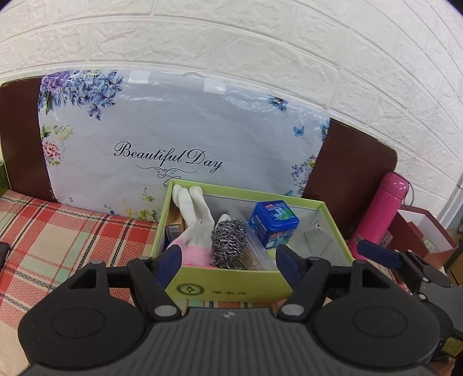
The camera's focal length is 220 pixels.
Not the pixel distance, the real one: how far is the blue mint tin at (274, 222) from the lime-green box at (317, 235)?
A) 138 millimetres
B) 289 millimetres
A)
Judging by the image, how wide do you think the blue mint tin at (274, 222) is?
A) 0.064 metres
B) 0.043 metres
A)
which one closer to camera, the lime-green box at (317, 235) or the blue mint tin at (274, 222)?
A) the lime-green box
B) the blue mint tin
B)
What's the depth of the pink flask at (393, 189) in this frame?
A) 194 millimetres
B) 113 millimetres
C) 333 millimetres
C)
